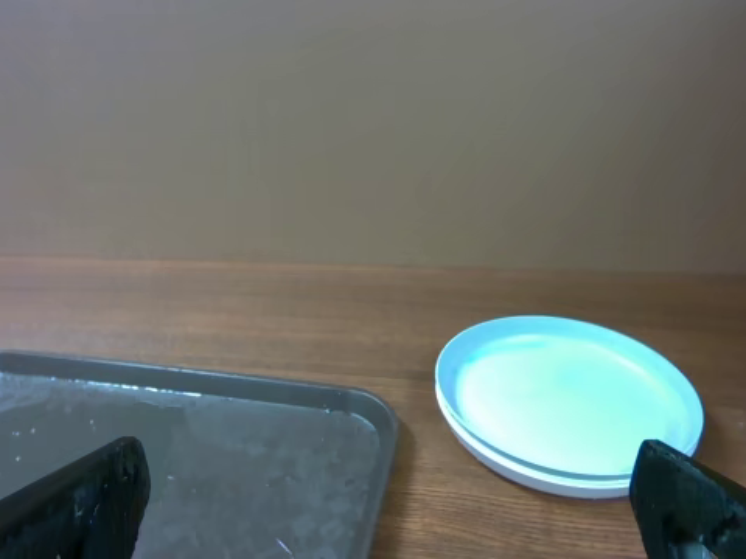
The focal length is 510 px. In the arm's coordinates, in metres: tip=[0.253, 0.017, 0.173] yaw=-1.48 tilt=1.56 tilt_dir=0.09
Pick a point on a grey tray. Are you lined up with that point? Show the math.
Grey tray: at (272, 449)
Spot straight below the gripper: below the image
Error right in the image ≈ -0.086 m
Error up in the image ≈ 0.195 m
Image right, in the arm's axes = (cos(yaw), sin(yaw)) = (cos(-1.48), sin(-1.48)) = (0.091, -0.996)
Image up, in the arm's axes = (-sin(yaw), cos(yaw)) = (0.996, 0.091)
Move = error right × image right + error up × image up = -0.086 × (0.091, -0.996) + 0.195 × (0.996, 0.091) = (0.186, 0.103) m
Goal = tip + move = (0.253, 0.017) + (0.186, 0.103) = (0.439, 0.120) m
Distance to move = √(0.186² + 0.103²) = 0.213 m
Lined up (within 0.02 m)? 0.213 ≥ 0.02, so no
